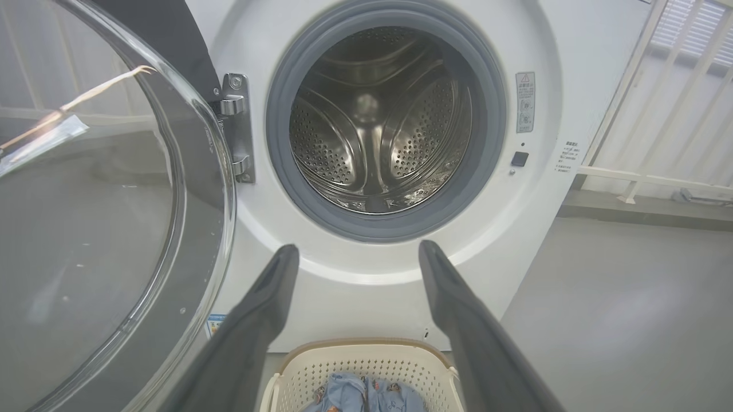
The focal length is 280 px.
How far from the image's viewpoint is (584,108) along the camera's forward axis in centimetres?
35.7

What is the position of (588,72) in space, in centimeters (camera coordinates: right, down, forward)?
(27.0, -15.4, 33.5)

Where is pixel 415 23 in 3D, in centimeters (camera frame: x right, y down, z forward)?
(5.3, -19.0, 30.3)

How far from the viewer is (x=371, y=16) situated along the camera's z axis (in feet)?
0.968

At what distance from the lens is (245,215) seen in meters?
0.378

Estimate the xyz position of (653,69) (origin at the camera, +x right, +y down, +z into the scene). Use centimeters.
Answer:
(108.0, -48.9, 100.7)

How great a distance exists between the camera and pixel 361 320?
0.501m

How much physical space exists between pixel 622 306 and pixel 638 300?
0.067 m

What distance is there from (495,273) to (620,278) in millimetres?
754

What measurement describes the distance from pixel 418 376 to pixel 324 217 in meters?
0.321

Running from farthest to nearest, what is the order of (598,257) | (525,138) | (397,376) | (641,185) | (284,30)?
(641,185)
(598,257)
(397,376)
(525,138)
(284,30)

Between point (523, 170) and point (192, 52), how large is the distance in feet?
1.375

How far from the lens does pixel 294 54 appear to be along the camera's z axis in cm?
30.0

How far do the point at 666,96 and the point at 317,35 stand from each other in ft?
4.753

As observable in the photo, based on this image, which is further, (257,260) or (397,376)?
(397,376)

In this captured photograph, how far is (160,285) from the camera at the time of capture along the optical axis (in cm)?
24.2

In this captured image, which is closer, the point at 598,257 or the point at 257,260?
the point at 257,260

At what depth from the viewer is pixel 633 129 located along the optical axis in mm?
1122

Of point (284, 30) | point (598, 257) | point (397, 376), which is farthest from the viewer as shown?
point (598, 257)

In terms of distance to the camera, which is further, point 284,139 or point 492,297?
point 492,297

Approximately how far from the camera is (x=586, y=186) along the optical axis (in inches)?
51.04

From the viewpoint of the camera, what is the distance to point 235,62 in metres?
0.298

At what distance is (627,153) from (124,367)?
5.416 feet
